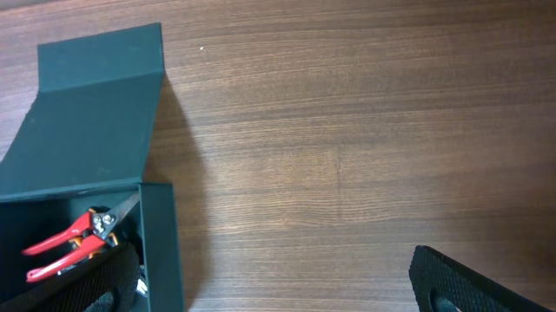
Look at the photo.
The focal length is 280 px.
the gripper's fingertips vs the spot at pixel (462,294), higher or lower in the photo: higher
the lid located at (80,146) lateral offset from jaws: left 24.8 cm
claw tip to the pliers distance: 34.9 cm
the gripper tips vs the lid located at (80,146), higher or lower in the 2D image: lower
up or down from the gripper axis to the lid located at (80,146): down
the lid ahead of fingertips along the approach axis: 25.2 cm
